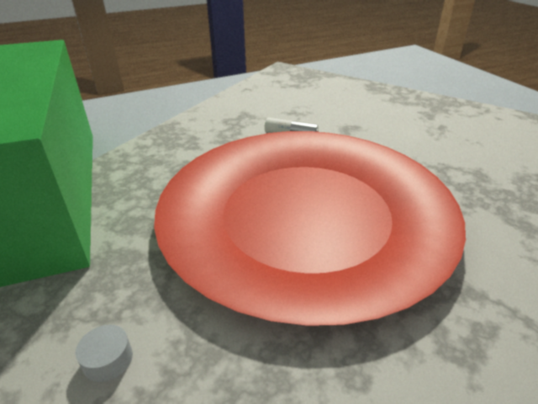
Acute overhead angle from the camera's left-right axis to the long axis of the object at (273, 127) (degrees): 19°
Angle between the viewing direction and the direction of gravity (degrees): 53°
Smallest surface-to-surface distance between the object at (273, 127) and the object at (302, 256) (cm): 0.8cm
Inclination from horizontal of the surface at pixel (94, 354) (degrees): 0°
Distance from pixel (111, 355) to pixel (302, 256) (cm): 12.0cm
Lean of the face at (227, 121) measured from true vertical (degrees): 90°
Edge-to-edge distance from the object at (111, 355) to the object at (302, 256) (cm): 3.9cm
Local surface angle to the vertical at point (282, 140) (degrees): 80°
